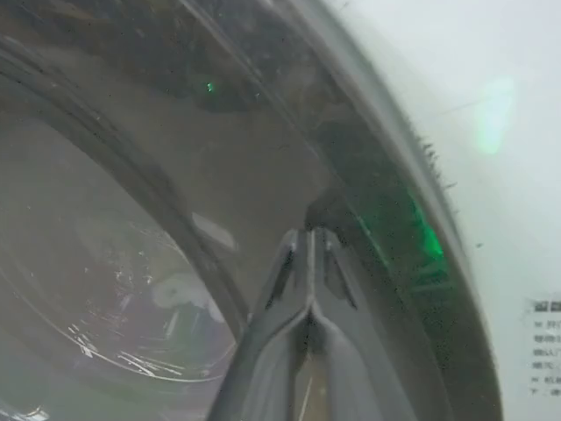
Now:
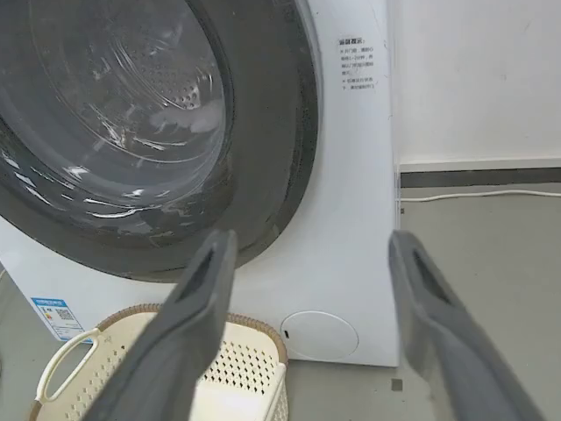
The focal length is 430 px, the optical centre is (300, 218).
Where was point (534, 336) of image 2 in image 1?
out of view
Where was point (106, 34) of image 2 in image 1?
[43, 232]
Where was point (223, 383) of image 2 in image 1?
out of view
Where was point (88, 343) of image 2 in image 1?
out of view
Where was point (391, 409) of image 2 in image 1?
out of view
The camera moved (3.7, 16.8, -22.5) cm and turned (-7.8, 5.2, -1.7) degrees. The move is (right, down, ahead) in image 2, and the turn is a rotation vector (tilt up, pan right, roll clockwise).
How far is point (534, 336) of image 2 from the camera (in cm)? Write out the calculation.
In image 1: out of view, so can't triangulate
Depth by eye ≈ 67.1 cm
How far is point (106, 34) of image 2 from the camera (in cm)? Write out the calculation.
In image 1: (43, 232)
Lens distortion: small
Corrected for the turn = (43, 232) rotated by (7.8, -5.2, 1.7) degrees = (-14, 164)
Disparity in y = 164 - 34 = 130 px
Pixels from centre = 164 - 218 = -54 px
Depth = (focal length · move down - pixels from centre · move ahead) / disparity = (430 · 16.8 - (-54) · (-22.5)) / 130 = (7224 - 1215) / 130 = 6009 / 130 = 46.2 cm
